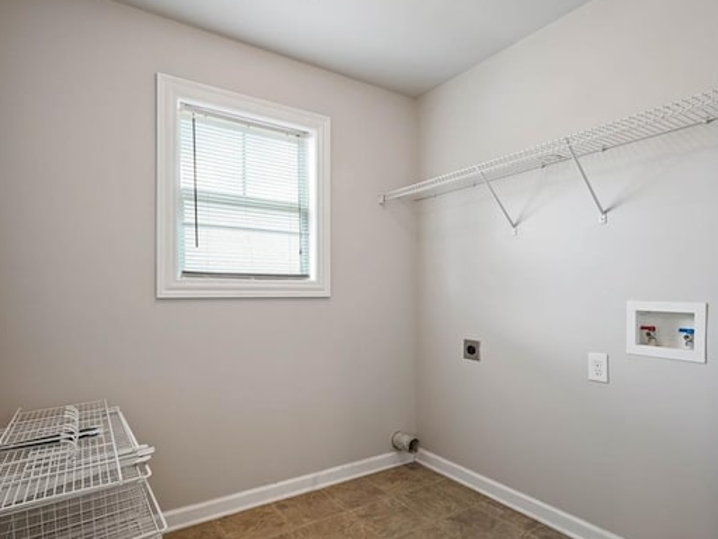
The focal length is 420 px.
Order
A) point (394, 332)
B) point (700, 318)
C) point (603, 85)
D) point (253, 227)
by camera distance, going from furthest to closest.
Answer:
point (394, 332), point (253, 227), point (603, 85), point (700, 318)

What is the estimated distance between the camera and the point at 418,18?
2.16 meters

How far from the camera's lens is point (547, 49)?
224 centimetres

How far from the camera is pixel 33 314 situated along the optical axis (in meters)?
1.69

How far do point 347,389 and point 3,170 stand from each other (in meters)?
2.03

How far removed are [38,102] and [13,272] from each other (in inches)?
28.8

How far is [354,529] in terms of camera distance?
2006 mm

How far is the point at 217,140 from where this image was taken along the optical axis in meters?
2.26

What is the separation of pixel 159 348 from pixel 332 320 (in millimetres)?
995

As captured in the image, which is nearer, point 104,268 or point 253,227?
point 104,268

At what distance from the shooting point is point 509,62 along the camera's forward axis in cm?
242

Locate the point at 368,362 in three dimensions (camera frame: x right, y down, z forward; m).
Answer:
(0.06, 0.60, 2.70)

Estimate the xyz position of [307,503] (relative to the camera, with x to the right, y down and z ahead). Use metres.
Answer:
(-0.29, 1.27, 2.25)

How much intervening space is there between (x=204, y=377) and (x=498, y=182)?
6.27ft

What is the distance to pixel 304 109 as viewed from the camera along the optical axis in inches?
98.5

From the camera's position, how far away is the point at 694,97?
4.85 ft

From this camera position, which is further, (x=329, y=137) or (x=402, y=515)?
(x=329, y=137)

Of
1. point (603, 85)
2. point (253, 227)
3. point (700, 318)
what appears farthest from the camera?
point (253, 227)

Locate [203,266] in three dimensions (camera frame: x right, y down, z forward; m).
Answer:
(-0.83, -0.01, 2.18)

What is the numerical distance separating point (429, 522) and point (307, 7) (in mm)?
2575

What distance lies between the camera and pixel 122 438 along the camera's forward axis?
147 cm

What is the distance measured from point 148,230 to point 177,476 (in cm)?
121

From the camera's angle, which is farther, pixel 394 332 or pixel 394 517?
pixel 394 332
